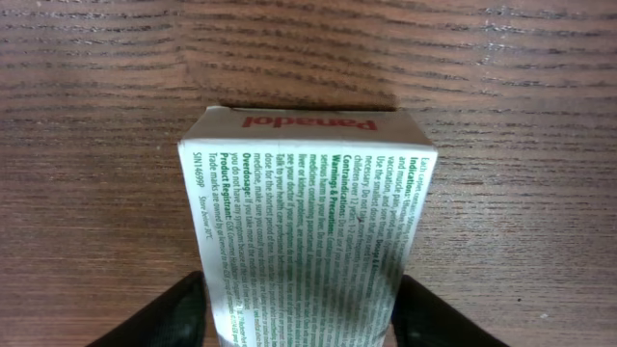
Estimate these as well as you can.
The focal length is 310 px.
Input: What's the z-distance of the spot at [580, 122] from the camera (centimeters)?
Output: 8.6 cm
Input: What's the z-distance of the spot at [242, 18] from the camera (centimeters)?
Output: 7.1 cm
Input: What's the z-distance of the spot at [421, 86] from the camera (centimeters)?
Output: 7.9 cm
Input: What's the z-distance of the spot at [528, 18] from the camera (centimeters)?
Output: 7.2 cm
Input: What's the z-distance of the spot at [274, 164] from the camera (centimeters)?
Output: 6.2 cm
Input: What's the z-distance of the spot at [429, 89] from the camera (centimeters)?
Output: 8.0 cm
